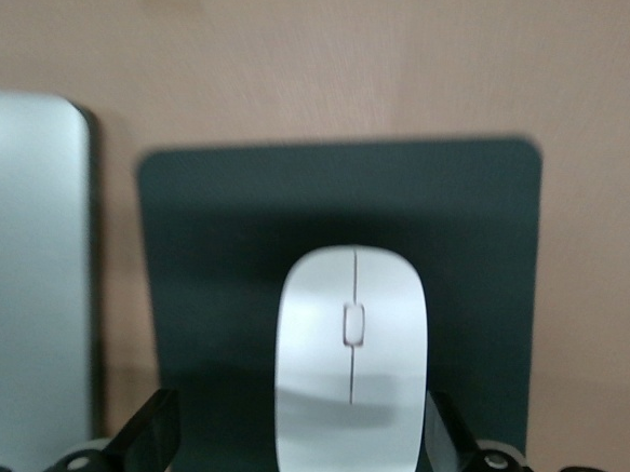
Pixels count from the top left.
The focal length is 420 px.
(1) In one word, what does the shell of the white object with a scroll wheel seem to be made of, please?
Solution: Plastic
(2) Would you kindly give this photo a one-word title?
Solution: Mouse
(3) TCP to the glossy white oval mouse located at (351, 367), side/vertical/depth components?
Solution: 1.9cm right; 1.1cm up; 0.6cm forward
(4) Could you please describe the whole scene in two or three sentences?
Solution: A white computer mouse with a scroll wheel rests on a dark mouse pad with rounded corners, on a light brown surface. Part of a silvery-grey, flat object with a rounded corner is visible on the left. Dark parts of the gripper show along the bottom edge, and the image is slightly blurry.
